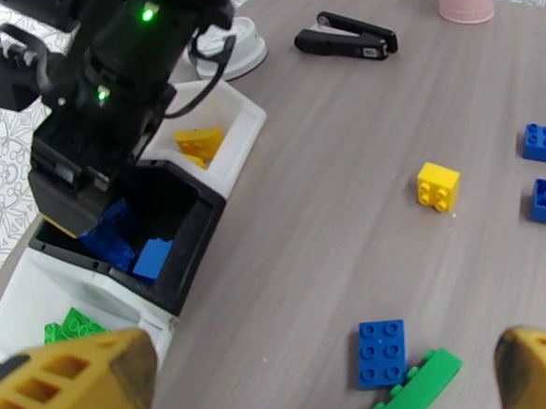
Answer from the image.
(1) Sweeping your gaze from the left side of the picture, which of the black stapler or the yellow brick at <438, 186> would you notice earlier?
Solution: the black stapler
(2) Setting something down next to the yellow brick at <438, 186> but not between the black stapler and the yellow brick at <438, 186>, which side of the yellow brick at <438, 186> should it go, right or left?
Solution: right
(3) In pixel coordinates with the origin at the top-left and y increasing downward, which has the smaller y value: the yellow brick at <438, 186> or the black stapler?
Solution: the black stapler
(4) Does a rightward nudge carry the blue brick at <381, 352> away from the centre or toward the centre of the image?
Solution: away from the centre
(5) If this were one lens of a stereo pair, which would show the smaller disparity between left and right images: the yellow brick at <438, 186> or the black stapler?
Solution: the black stapler
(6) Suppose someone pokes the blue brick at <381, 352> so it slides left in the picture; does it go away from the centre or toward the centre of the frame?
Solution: toward the centre
